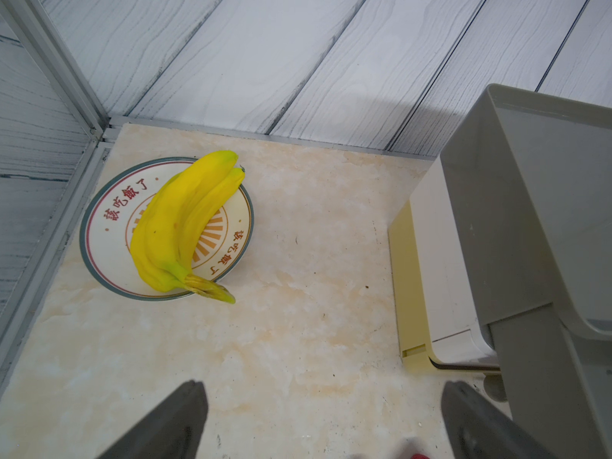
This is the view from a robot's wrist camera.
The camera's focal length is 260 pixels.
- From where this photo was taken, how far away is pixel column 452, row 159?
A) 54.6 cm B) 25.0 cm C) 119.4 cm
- B
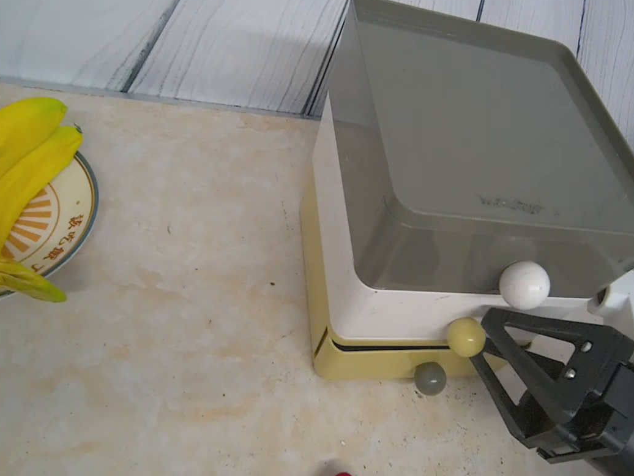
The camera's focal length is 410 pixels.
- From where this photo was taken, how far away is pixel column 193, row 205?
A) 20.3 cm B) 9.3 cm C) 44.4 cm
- C
